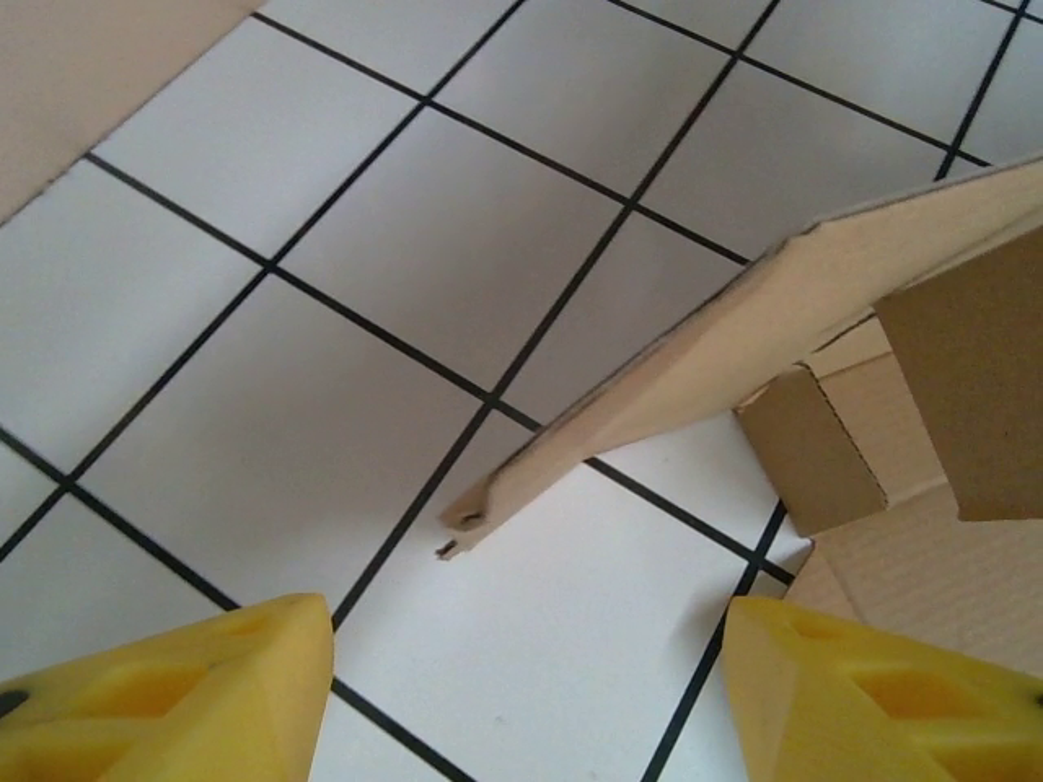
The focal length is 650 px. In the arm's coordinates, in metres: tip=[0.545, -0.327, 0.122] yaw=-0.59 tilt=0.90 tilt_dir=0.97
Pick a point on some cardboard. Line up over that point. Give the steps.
Cardboard: at (82, 64)
Spot straight below the gripper: (519, 665)
Gap right in the image ≈ -0.167 m
Gap up in the image ≈ 0.206 m
Image right, in the arm's axes = (cos(yaw), sin(yaw)) = (cos(-0.59), sin(-0.59)) = (0.831, -0.556)
Image up, in the arm's axes = (-sin(yaw), cos(yaw)) = (0.556, 0.831)
Move = gap right * image right + gap up * image up = -0.167 * (0.831, -0.556) + 0.206 * (0.556, 0.831) = (-0.024, 0.264) m
New position = tip + move = (0.545, -0.327) + (-0.024, 0.264) = (0.521, -0.063) m
Length of the move = sqrt((-0.024)^2 + 0.264^2) = 0.265 m
Already lined up (within 0.02 m)? 0.265 >= 0.02, so no
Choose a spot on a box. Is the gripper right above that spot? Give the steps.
Box: at (885, 399)
Spot straight below the gripper: (519, 665)
Gap right in the image ≈ 0.129 m
Gap up in the image ≈ 0.086 m
Image right, in the arm's axes = (cos(yaw), sin(yaw)) = (cos(-0.59), sin(-0.59)) = (0.831, -0.556)
Image up, in the arm's axes = (-sin(yaw), cos(yaw)) = (0.556, 0.831)
Move = gap right * image right + gap up * image up = 0.129 * (0.831, -0.556) + 0.086 * (0.556, 0.831) = (0.155, 0.000) m
New position = tip + move = (0.545, -0.327) + (0.155, 0.000) = (0.700, -0.327) m
Length of the move = sqrt(0.155^2 + 0.000^2) = 0.155 m
Lined up (within 0.02 m)? 0.155 >= 0.02, so no
